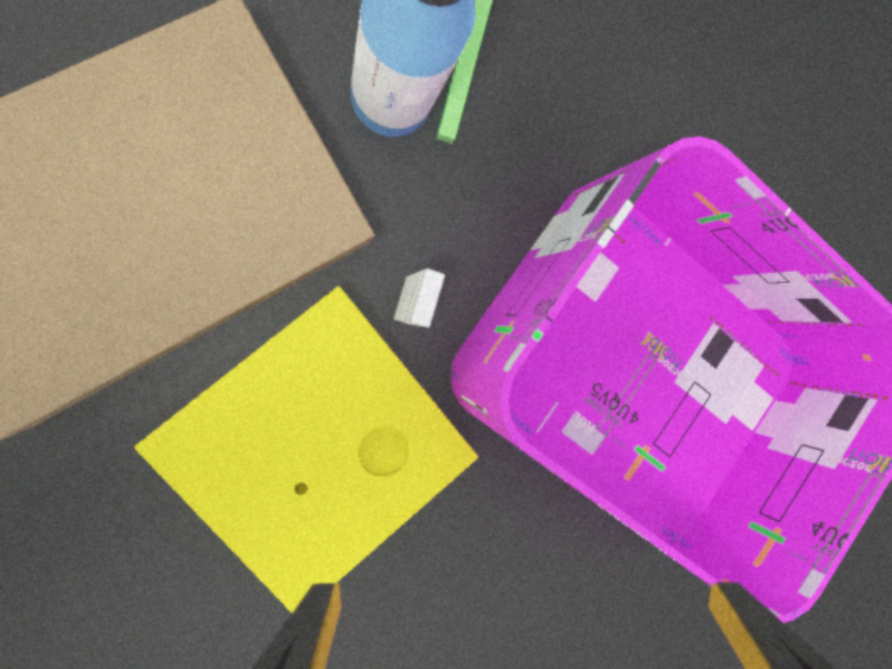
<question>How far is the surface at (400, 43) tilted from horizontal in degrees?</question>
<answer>72 degrees</answer>
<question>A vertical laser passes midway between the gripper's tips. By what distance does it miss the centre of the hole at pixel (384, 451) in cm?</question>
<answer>2.2 centimetres</answer>
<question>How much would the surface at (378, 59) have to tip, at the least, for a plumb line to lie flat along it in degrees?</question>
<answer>0 degrees</answer>
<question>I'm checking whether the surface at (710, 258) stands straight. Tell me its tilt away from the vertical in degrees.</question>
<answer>0 degrees</answer>
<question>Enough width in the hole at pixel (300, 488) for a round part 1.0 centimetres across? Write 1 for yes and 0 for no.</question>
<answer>0</answer>
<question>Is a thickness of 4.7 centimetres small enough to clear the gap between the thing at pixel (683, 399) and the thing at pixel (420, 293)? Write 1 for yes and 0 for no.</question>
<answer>0</answer>
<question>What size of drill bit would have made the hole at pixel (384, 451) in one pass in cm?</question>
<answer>2.6 centimetres</answer>
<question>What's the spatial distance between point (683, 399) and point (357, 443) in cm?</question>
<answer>20.4 centimetres</answer>
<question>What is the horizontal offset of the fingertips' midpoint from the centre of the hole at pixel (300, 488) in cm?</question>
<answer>6.0 centimetres</answer>
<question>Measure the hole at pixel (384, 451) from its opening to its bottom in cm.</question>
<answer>0.7 centimetres</answer>
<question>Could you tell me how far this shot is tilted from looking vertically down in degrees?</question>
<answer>13 degrees</answer>
